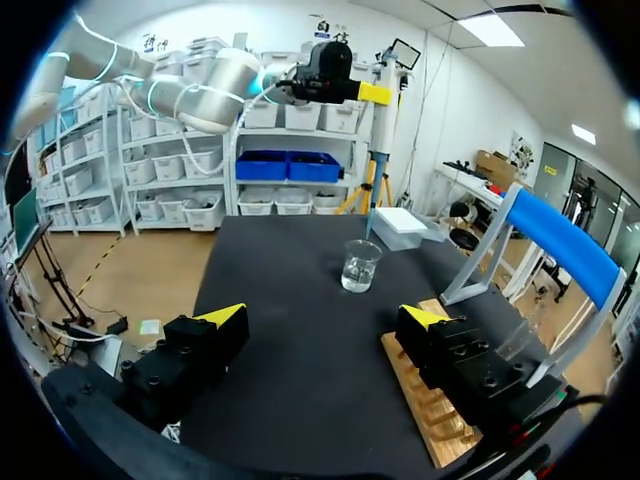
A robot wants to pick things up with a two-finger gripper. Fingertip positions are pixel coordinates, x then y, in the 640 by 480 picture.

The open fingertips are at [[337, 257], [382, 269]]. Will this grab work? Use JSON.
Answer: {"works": true}

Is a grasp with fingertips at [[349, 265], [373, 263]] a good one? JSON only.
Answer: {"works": false, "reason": "too_narrow"}

